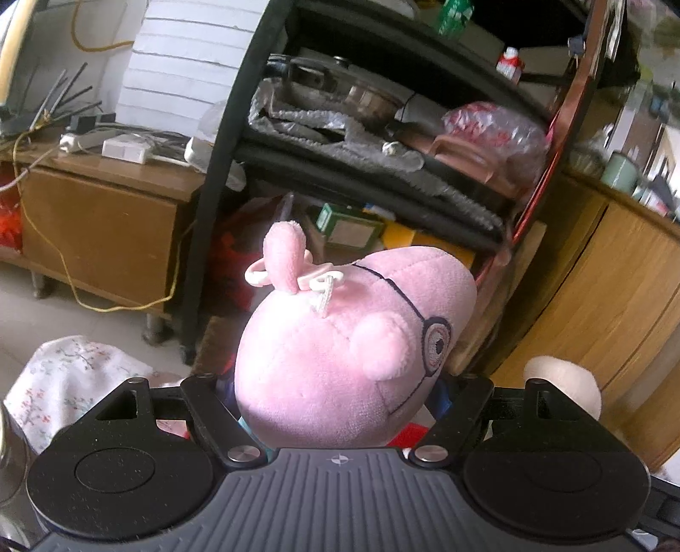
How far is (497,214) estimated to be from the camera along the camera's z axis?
1.786ft

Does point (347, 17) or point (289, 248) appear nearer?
point (289, 248)

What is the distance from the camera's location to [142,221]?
0.477 m

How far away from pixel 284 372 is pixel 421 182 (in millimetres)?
469

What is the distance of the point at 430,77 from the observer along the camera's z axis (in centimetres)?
53.1

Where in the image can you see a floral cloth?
(68, 382)

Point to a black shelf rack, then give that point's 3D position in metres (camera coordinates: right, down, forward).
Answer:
(238, 140), at (-0.152, -0.221, 0.428)

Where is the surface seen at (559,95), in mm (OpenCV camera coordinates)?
(451, -391, 441)

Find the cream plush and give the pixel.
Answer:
(561,382)

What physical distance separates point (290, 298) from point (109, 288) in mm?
636

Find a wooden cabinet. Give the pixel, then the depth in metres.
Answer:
(595, 297), 0.551 metres

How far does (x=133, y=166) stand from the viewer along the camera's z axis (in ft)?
1.587

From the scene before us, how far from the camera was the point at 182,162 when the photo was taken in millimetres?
535

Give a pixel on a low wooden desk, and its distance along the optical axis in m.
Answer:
[98,221], 0.461 m

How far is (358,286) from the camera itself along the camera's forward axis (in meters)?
0.096

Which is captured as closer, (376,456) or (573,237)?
(376,456)

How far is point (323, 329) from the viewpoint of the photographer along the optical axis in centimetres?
9.1

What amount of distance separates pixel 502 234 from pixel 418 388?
555mm

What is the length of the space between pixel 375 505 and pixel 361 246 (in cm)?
68.7

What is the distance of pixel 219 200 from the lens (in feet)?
1.573

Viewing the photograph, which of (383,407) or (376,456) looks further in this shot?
(383,407)

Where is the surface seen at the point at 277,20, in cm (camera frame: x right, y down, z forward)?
(-8.7, -37.8, 32.6)
